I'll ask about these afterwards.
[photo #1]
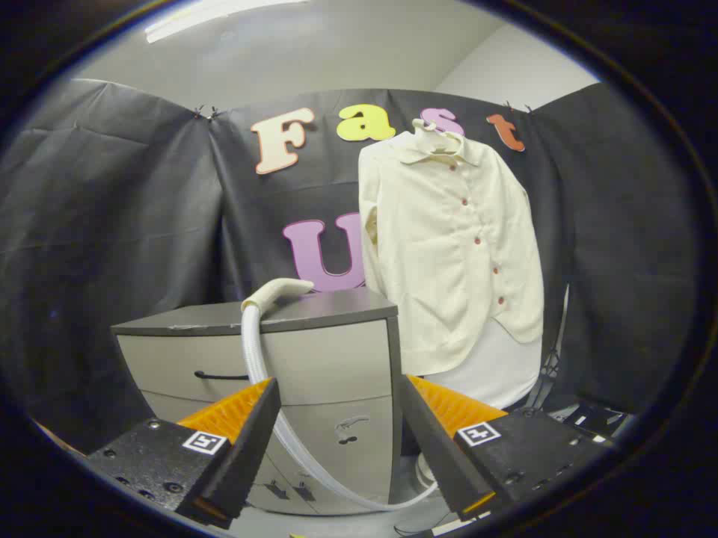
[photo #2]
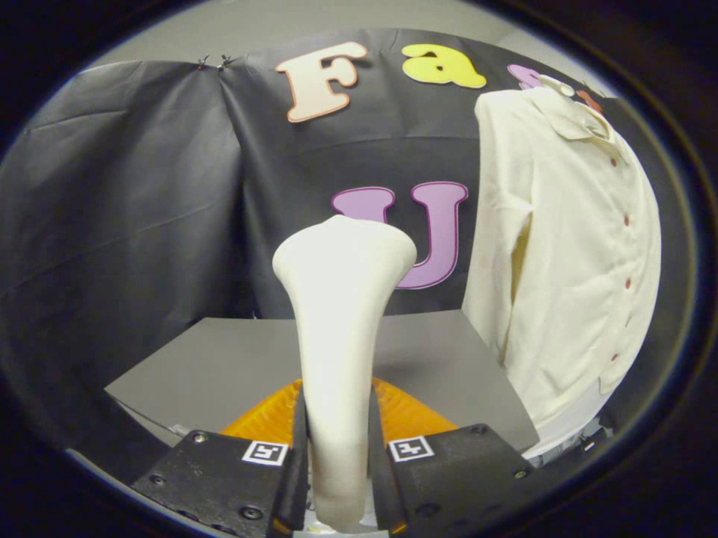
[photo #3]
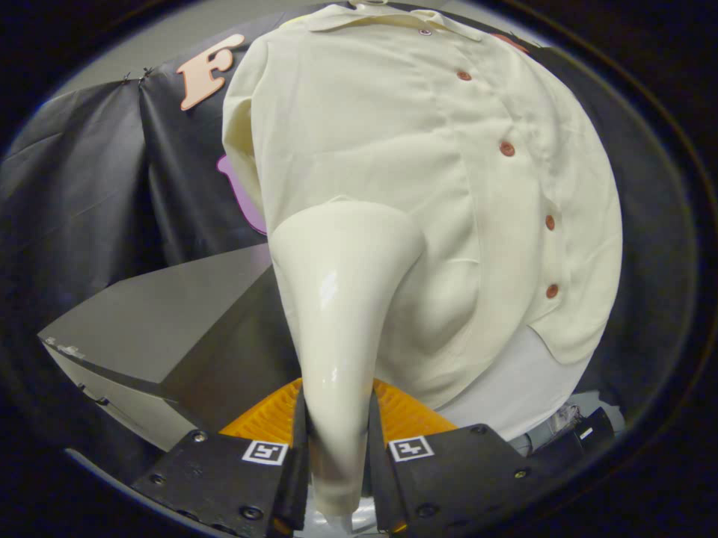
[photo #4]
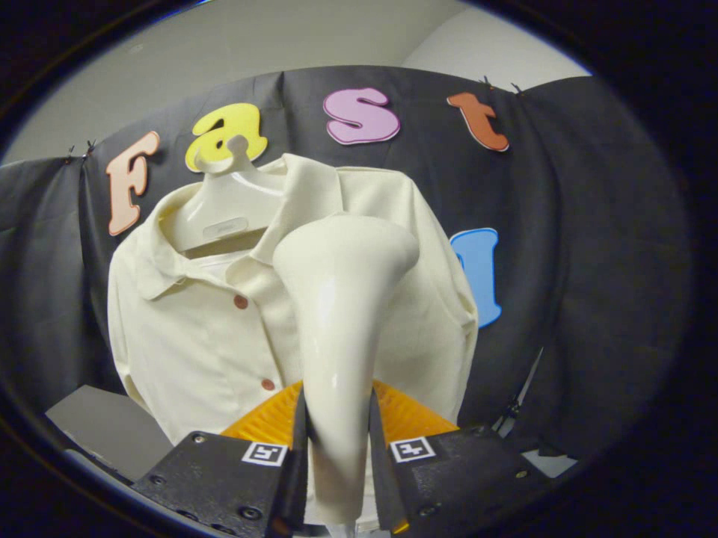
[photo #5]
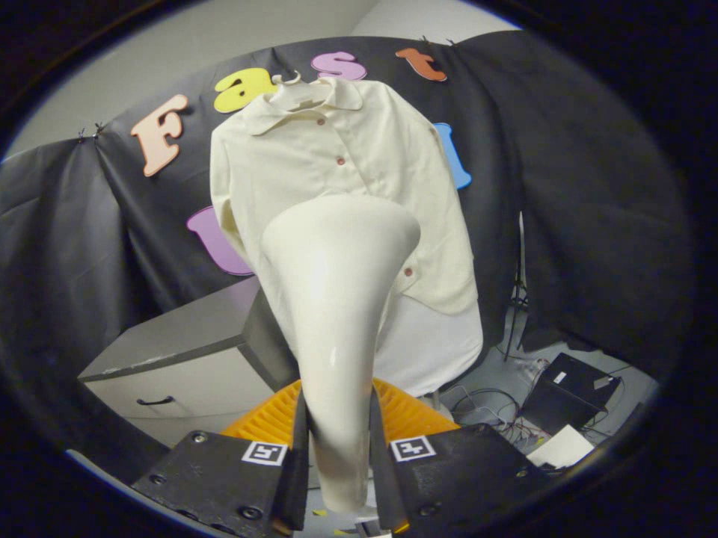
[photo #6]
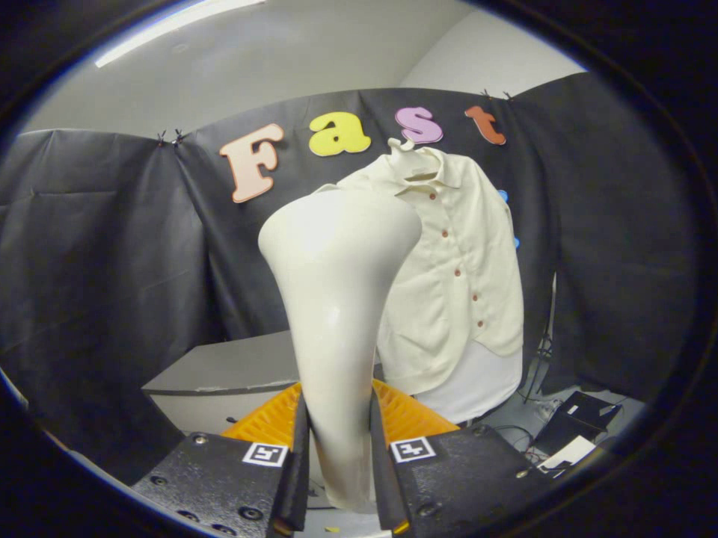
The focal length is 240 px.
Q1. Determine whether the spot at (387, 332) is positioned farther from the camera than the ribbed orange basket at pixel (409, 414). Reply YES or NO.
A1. YES

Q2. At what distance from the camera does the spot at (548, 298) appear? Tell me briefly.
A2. Maybe 90.7cm.

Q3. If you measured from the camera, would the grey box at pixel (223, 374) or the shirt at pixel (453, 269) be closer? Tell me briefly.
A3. The grey box, it seems.

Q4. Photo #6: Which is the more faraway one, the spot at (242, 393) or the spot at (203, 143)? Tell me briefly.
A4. The spot at (203, 143) is more distant.

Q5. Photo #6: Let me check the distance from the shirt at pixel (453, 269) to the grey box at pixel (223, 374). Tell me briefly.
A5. Around 53.6cm, point to point.

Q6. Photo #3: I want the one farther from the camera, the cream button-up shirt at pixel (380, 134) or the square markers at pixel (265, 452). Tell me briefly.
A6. I'd go with the cream button-up shirt.

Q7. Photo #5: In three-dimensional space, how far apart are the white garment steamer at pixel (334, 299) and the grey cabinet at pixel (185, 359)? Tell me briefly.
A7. The distance is about 28.0cm.

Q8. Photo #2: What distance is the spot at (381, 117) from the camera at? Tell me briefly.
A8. I'd estimate 47.2cm.

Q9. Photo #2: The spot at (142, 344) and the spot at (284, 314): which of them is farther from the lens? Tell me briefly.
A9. I'd go with the spot at (284, 314).

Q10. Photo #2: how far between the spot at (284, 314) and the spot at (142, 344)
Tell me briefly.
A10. Roughly 38.2cm in a straight line.

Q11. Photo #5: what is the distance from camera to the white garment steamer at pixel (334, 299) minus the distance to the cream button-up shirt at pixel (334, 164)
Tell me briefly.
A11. I'd say -25.4cm.

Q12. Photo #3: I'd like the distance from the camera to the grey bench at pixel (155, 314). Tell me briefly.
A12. Around 15.4cm.

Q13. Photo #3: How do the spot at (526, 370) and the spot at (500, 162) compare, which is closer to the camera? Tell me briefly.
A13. That would be the spot at (500, 162).

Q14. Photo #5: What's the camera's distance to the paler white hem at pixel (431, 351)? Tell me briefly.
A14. Approximately 48.1cm.

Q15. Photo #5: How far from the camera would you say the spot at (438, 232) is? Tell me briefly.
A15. Somewhere near 42.2cm.

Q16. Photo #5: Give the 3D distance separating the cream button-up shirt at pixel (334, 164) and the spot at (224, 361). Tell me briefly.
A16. My estimate is 37.7cm.

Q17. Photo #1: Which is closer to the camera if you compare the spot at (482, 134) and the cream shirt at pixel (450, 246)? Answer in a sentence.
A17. It looks like the cream shirt at pixel (450, 246) is nearer.

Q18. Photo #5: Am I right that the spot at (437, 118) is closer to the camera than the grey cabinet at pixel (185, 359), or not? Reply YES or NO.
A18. NO

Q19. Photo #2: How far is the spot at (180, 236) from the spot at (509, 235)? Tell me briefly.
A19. Best guess: 55.7cm.

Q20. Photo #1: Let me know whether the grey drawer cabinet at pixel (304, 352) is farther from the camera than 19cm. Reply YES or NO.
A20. YES

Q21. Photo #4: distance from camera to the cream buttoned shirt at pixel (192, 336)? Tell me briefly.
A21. It's about 18.5cm away.

